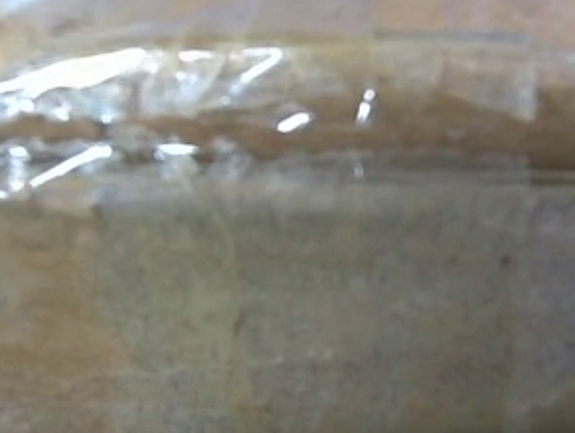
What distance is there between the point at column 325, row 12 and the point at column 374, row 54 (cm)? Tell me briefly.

It comes to 0.5 cm.

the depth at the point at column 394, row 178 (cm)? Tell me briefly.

Estimated at 4.7 cm.

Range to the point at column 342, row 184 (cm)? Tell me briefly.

4.7 cm or so.

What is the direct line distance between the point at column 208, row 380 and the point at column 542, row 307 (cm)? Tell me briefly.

roughly 2.3 cm

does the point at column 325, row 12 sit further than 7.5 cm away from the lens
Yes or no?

no

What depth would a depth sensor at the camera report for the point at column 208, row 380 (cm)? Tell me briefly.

About 5.5 cm from the camera.

